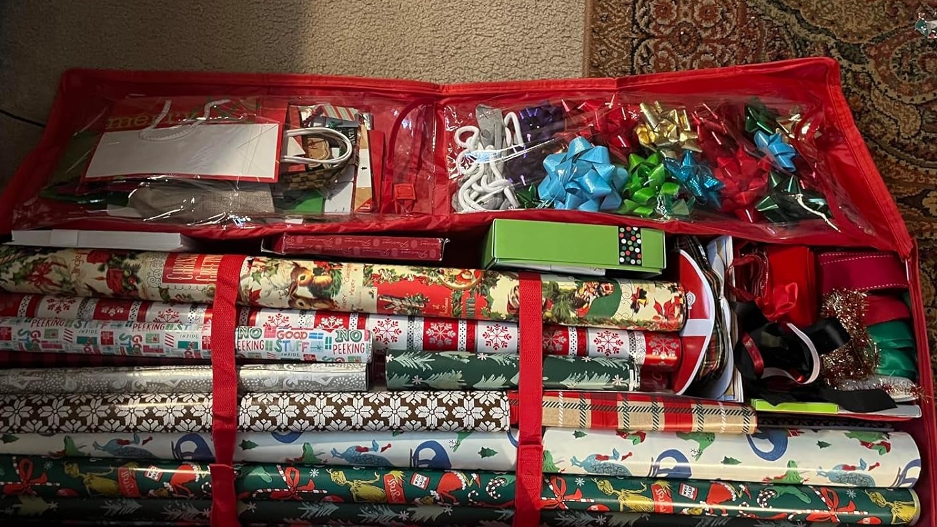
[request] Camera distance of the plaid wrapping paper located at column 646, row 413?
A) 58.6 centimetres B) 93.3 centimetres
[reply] B) 93.3 centimetres
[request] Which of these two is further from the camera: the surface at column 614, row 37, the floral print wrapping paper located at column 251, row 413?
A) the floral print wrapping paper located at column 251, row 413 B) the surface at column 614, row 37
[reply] B) the surface at column 614, row 37
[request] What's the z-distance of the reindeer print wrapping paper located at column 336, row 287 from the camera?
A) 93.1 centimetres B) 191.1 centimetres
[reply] A) 93.1 centimetres
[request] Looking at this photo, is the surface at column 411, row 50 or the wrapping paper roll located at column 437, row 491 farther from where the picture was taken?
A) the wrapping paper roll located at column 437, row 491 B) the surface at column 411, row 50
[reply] B) the surface at column 411, row 50
